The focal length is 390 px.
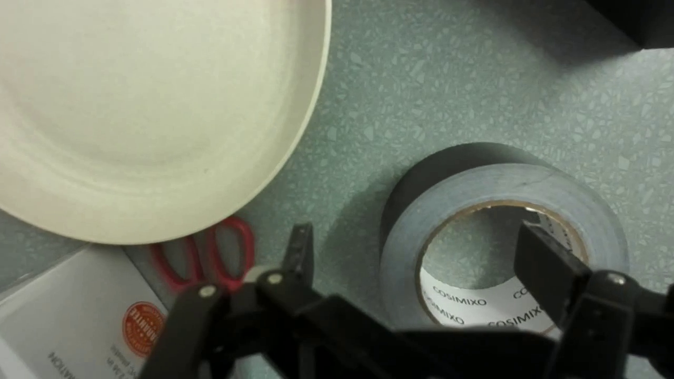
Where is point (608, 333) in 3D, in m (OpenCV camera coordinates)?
(0.060, 0.032, 0.086)

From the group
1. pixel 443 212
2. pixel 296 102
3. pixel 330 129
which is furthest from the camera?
pixel 330 129

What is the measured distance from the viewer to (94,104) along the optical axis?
0.232m

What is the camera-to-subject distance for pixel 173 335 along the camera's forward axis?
0.092 m

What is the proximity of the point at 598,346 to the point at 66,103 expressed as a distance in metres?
0.280

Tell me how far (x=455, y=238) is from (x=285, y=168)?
114mm

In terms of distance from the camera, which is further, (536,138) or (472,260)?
(472,260)

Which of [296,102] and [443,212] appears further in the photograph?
[296,102]

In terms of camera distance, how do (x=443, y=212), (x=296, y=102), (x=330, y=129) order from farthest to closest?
(x=330, y=129) → (x=296, y=102) → (x=443, y=212)

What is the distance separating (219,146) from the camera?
23.1 cm

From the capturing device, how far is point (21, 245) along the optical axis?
0.907 ft

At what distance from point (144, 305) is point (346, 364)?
0.751 ft

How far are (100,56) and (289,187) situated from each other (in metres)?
0.132

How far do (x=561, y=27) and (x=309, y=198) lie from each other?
166 mm

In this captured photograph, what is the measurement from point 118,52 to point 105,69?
14 mm

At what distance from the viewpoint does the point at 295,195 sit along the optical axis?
0.243 metres

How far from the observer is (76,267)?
23.0 centimetres

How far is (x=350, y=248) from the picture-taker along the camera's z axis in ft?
0.829

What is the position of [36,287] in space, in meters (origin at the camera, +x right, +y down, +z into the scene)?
(-0.161, 0.051, 0.205)

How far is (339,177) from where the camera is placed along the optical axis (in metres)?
0.237

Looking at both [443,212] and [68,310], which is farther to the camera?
[68,310]

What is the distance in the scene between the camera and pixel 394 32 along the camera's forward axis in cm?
20.7

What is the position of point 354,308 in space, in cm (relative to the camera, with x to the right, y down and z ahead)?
(0.4, 2.9, 9.5)
